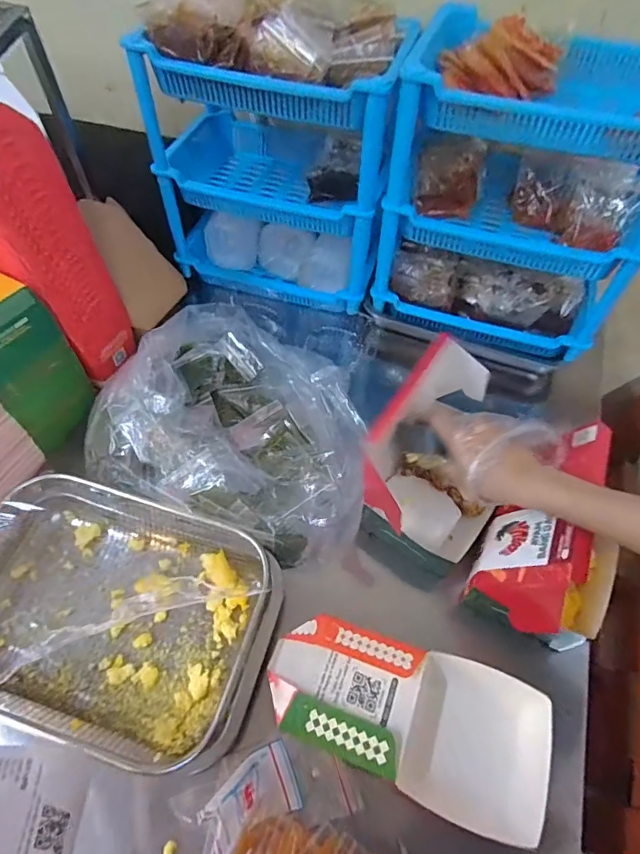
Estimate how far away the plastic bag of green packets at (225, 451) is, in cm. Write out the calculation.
Endpoints: (97, 397), (361, 517)
Physical size: about 34.1 cm
Size in pixels = sqrt((361 - 97)^2 + (517 - 397)^2) = 290 px
Focal length: about 480 px
Distance from the camera = focal length * physical size / size in pixels = 480 * 34.1 / 290 = 56.4 cm
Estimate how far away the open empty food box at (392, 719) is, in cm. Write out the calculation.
Endpoints: (272, 655), (550, 779)
Physical size: about 28.3 cm
Size in pixels = sqrt((550 - 272)^2 + (779 - 655)^2) = 304 px
Distance from the camera = focal length * physical size / size in pixels = 480 * 28.3 / 304 = 44.7 cm
